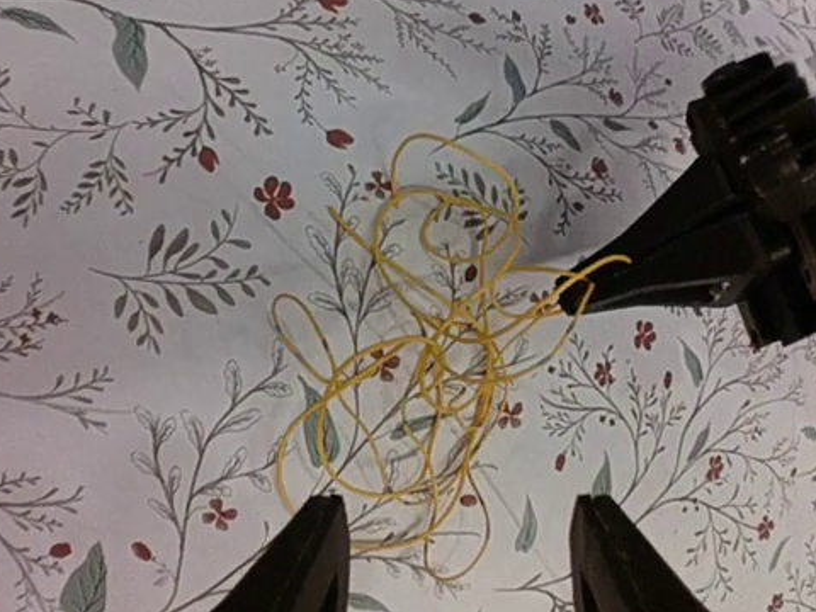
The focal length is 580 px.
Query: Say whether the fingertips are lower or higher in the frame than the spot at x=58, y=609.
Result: higher
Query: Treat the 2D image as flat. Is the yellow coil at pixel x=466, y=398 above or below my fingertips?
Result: above
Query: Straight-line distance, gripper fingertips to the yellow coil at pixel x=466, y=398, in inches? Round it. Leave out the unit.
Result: 6
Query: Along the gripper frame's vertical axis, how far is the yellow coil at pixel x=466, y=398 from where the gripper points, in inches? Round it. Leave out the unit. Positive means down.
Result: 3
